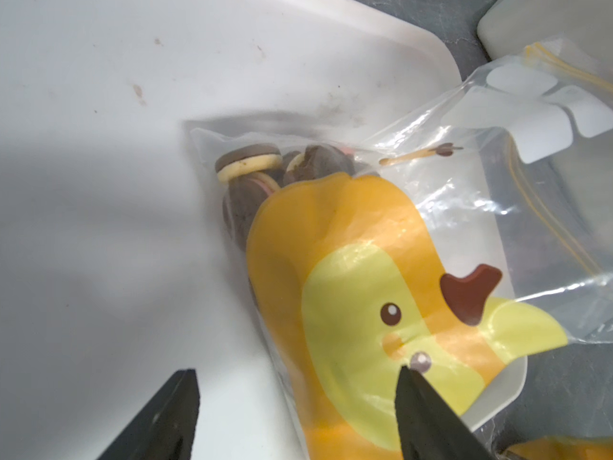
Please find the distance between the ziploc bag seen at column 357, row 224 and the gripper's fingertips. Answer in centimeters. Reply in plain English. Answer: Straight-line range from the fingertips to the ziploc bag seen at column 357, row 224: 5.6 cm.
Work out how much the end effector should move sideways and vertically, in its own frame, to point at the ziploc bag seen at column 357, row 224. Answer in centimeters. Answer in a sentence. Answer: Aligning the claw with the ziploc bag seen at column 357, row 224 in the gripper frame takes 2.4 cm to the right and 3.0 cm up.
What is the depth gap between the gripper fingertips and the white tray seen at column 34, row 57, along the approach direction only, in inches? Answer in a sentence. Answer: The forward offset of the white tray seen at column 34, row 57 from the gripper's fingertips along the tool axis is 2.9 in.
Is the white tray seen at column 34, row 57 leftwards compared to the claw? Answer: yes
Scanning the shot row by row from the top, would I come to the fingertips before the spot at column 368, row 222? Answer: No.
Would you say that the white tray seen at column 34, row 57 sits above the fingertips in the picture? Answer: Yes.
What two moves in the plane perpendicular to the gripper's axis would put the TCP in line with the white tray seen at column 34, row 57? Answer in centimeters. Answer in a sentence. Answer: The sideways and vertical offset from the gripper's axis to the white tray seen at column 34, row 57 is 10.2 cm to the left and 8.1 cm up.
